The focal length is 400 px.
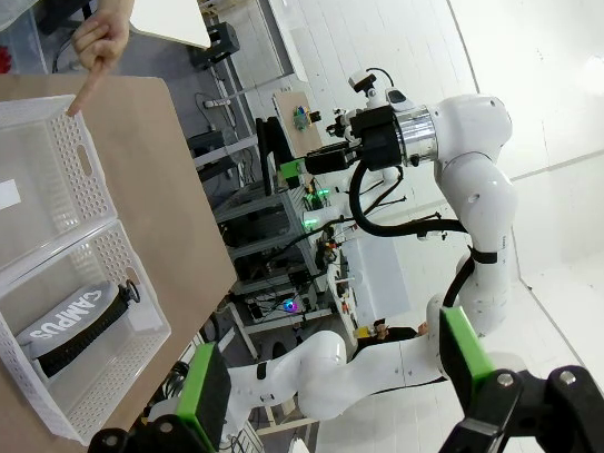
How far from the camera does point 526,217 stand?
3901 mm

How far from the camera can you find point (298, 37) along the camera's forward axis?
3.729 m

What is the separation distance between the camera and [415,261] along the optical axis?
412.8 cm

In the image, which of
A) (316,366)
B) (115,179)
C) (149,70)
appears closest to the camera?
(115,179)

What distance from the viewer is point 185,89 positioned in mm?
3149

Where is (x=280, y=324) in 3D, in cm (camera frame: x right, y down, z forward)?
(-15.6, 70.8, 287.4)

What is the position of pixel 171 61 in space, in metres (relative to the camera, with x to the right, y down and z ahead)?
(-1.076, -1.336, 3.010)

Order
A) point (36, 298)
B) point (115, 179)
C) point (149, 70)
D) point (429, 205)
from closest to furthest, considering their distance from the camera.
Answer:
point (36, 298), point (115, 179), point (149, 70), point (429, 205)

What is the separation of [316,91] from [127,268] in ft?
11.762

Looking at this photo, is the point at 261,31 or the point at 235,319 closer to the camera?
the point at 235,319

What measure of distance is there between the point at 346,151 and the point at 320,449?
3.509m

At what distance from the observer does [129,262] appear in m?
0.622

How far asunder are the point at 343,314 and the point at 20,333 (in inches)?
92.52

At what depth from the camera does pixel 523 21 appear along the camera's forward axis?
10.489 feet

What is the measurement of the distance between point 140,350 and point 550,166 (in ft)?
13.975

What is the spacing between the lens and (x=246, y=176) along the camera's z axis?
3.706 m

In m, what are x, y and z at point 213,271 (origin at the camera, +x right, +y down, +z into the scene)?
(-0.228, 0.114, 1.016)

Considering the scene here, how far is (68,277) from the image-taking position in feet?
1.791

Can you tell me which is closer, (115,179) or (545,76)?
(115,179)

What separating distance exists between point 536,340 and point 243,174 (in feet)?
10.416

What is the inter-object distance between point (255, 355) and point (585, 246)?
12.391 ft

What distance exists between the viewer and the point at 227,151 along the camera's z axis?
238.7 centimetres

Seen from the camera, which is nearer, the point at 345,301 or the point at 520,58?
the point at 345,301
